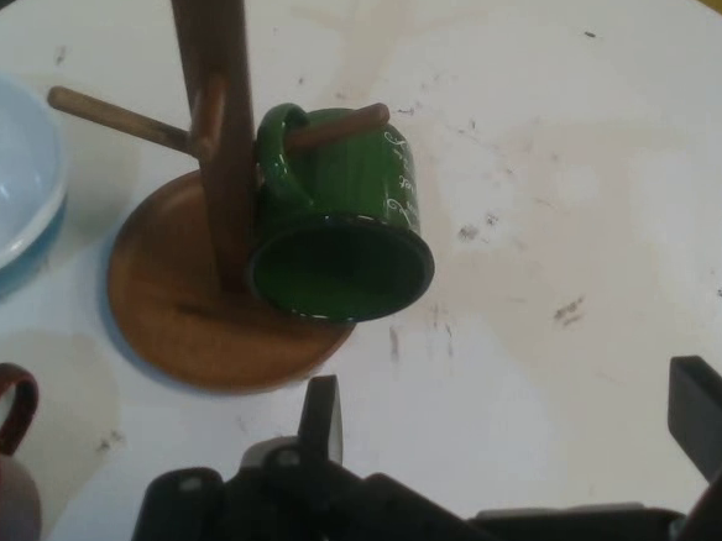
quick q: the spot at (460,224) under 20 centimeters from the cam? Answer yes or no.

No.

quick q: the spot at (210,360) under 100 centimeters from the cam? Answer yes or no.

Yes.

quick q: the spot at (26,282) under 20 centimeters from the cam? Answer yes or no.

No.

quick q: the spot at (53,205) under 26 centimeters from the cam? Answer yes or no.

No.

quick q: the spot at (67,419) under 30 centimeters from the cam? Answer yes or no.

No.

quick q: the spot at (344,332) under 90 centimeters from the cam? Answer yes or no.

Yes.

